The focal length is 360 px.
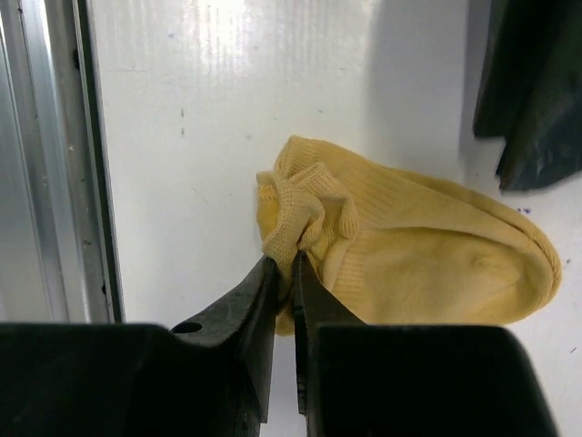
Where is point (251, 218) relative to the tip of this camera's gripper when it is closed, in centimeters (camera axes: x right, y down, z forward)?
(-1.5, -1.7, 0.8)

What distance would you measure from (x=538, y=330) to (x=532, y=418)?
174 millimetres

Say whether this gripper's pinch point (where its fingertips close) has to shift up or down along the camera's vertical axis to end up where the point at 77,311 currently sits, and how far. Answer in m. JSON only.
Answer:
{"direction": "down", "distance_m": 0.027}

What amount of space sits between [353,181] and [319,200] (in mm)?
16

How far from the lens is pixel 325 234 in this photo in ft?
0.464

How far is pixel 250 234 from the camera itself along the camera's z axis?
15.9 cm

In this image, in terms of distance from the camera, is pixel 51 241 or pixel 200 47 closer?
pixel 200 47

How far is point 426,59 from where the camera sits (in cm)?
13.9

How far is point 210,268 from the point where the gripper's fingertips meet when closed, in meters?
0.038

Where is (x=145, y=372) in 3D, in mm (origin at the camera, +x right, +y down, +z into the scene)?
(-16, 16, 36)

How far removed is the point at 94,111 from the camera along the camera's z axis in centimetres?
14.7

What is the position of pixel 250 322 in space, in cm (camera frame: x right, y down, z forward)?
(-1.1, 2.4, 8.3)

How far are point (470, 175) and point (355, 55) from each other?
69 millimetres

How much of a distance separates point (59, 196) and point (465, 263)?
6.85 inches

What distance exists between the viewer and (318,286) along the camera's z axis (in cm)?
10.5

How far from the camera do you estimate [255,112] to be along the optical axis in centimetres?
14.5

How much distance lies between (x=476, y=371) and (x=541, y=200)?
15.2 cm

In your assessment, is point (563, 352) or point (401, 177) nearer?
point (401, 177)

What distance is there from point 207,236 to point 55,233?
0.069 meters

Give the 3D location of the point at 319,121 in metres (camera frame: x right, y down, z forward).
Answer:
(0.009, -0.039, 0.146)

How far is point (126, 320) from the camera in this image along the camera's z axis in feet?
0.565

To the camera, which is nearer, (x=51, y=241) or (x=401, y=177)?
(x=401, y=177)

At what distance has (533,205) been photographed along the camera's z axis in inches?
6.02

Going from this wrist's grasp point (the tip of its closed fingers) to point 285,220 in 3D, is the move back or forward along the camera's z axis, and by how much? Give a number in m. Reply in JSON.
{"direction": "back", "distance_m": 0.019}

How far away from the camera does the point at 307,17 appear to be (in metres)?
0.136
